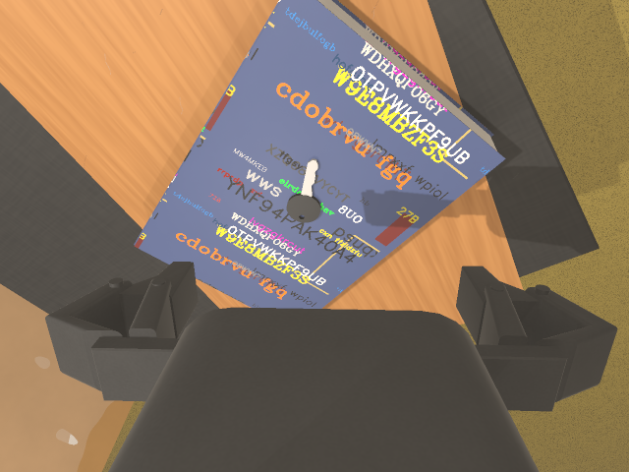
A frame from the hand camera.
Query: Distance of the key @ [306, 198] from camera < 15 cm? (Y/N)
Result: N
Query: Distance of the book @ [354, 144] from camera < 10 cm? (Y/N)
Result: N
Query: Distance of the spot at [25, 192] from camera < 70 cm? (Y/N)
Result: Y
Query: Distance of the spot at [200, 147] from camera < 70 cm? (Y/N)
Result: Y
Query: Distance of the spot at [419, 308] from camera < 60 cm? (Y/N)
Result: Y
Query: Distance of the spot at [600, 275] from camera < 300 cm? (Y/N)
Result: Y
